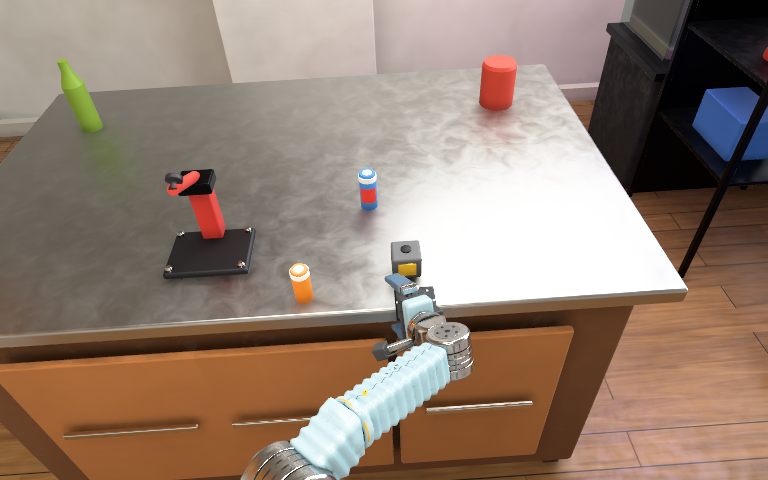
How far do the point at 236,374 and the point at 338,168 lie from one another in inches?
22.52

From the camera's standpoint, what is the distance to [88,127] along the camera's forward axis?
5.193 ft

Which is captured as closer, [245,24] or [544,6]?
[245,24]

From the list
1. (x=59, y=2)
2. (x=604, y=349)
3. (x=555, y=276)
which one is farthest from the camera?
(x=59, y=2)

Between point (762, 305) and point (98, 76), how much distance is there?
3.69 m

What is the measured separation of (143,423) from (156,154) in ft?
2.33

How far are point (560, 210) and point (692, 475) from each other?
3.482ft

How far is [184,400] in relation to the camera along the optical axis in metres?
1.23

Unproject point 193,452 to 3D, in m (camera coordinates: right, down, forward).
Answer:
(-0.496, 0.554, 1.398)

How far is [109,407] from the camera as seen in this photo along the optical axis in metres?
1.24

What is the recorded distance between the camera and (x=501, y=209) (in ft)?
4.12

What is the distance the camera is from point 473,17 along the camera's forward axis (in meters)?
3.17

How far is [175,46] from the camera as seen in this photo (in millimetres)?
3192

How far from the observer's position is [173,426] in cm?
127.3

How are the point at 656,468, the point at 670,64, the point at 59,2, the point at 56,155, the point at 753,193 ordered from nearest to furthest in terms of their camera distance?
the point at 56,155, the point at 656,468, the point at 670,64, the point at 753,193, the point at 59,2

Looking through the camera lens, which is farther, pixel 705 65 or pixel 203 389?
pixel 705 65

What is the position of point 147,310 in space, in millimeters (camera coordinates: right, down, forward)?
(-471, 140, 1068)

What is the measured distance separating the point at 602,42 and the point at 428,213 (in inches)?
105.21

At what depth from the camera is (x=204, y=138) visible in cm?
154.5

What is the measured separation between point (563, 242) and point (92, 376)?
1056 millimetres

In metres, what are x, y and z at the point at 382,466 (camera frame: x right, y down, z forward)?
(-0.005, 0.684, 1.619)

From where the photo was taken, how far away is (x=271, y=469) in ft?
2.13

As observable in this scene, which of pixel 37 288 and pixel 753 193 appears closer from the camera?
pixel 37 288
